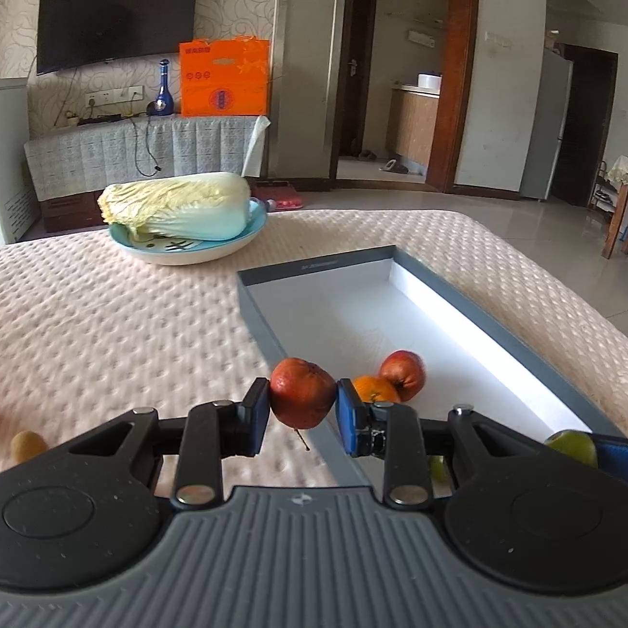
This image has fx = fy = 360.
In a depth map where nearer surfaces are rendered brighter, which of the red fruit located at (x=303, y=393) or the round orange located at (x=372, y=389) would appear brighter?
the red fruit
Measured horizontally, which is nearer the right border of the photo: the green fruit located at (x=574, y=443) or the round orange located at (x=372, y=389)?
the green fruit
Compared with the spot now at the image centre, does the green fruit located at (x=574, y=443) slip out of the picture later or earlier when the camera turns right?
later
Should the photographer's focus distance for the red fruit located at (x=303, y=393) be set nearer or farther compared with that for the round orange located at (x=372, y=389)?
nearer
